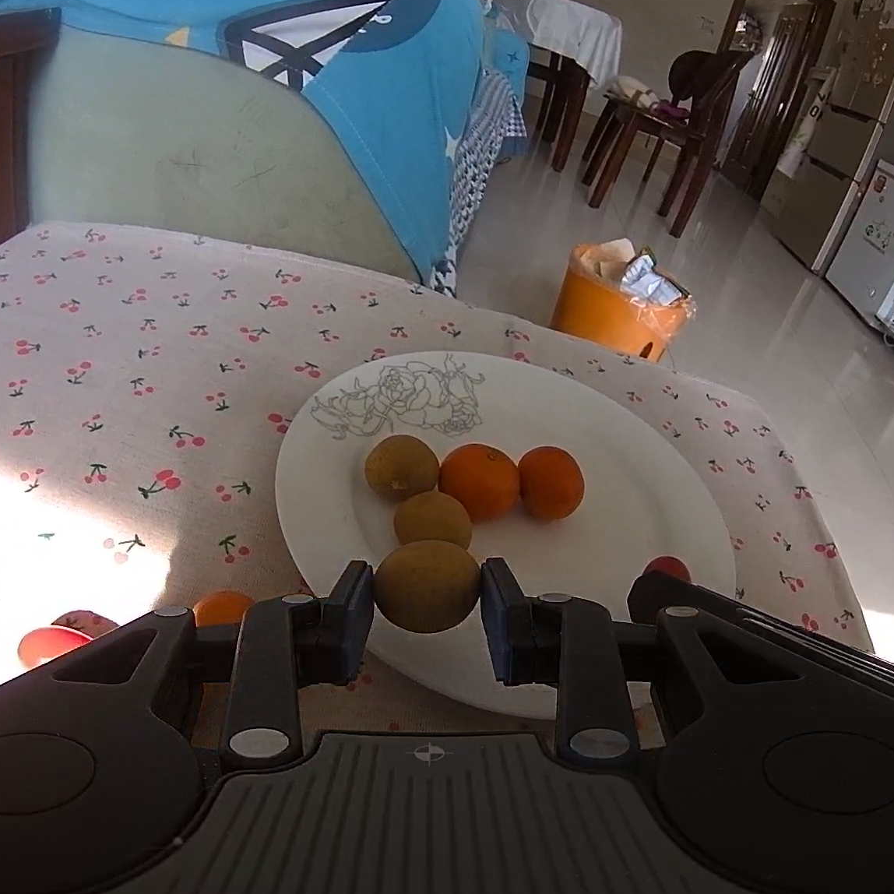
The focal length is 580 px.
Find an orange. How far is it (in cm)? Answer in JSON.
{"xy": [480, 476], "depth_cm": 23.0}
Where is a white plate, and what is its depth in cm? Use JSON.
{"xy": [645, 508], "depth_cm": 27.0}
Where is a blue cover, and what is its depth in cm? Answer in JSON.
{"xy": [363, 22], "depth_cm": 27.4}
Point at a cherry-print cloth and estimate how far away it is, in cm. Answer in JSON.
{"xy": [78, 417], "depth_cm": 23.3}
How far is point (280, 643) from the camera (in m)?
0.087
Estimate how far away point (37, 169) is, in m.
0.335
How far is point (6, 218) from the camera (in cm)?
32.8
